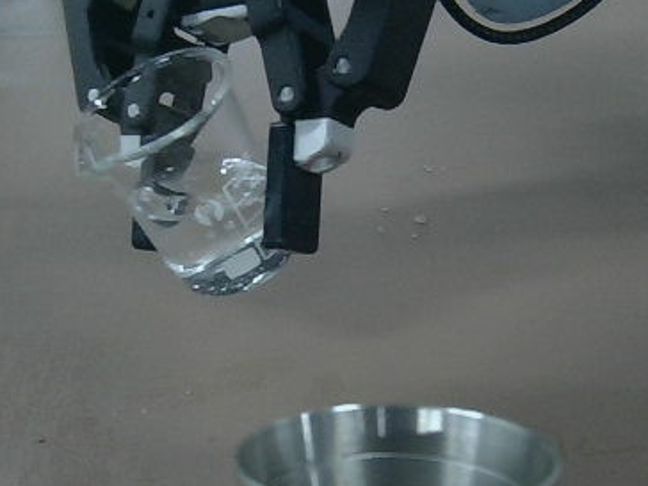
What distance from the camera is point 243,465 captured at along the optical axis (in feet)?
0.37

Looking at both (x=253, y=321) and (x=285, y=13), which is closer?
(x=285, y=13)

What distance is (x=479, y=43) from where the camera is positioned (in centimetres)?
66.9

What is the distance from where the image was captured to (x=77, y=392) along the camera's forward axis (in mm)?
393

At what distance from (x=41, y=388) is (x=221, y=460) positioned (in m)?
0.11

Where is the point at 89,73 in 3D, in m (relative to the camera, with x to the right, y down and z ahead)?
(-0.076, -0.055, 0.276)

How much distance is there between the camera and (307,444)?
0.420ft

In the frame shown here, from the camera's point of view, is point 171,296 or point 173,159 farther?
point 171,296

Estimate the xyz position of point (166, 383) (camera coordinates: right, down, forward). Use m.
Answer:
(-0.075, 0.067, 0.391)

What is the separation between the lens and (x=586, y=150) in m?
0.52

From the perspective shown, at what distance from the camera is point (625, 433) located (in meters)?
0.33

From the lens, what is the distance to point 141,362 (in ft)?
1.33

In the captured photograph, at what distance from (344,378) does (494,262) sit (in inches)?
4.38

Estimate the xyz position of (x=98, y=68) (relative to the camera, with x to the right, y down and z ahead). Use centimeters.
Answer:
(-7.3, -5.7, 27.5)

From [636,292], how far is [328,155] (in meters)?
0.22

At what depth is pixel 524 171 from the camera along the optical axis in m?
0.51

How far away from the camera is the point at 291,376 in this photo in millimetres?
384

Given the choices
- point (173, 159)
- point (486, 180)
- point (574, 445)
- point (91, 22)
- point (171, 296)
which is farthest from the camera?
point (486, 180)

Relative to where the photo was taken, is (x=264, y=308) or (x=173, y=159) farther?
(x=264, y=308)

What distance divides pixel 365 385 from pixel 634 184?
0.22 m

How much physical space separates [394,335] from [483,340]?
42 mm

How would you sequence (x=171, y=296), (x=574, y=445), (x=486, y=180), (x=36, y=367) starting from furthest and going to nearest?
(x=486, y=180) > (x=171, y=296) > (x=36, y=367) > (x=574, y=445)

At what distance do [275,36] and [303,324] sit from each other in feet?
0.61
